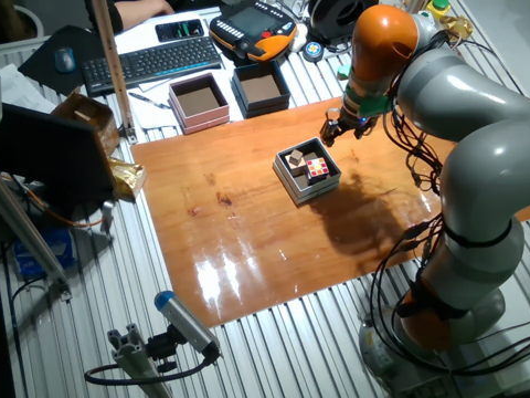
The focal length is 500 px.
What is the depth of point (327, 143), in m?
1.309
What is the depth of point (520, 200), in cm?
71.1
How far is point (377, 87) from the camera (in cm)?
106.8
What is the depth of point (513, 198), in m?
0.706
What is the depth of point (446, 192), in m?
0.751
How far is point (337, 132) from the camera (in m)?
1.267
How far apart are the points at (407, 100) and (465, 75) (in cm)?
10.0
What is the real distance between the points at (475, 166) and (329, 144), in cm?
62.8
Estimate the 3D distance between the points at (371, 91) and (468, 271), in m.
0.439
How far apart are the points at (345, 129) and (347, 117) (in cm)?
5.3
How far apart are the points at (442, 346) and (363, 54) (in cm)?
58.4
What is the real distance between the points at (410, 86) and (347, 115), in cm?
33.9
